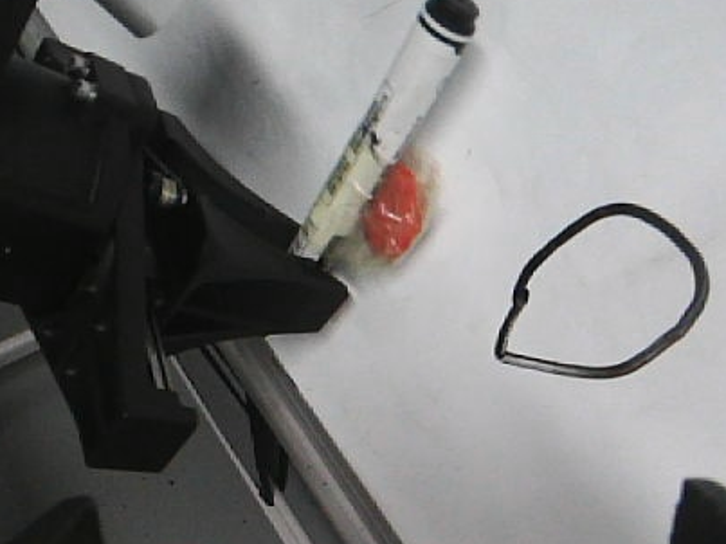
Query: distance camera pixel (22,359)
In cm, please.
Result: around 131.3cm
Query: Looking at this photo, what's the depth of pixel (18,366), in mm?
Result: around 1306mm
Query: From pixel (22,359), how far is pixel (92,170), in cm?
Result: around 118.1cm
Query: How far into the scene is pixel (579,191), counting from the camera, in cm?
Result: around 23.9cm
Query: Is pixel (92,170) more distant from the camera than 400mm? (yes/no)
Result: no
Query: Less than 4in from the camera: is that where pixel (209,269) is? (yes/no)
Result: no
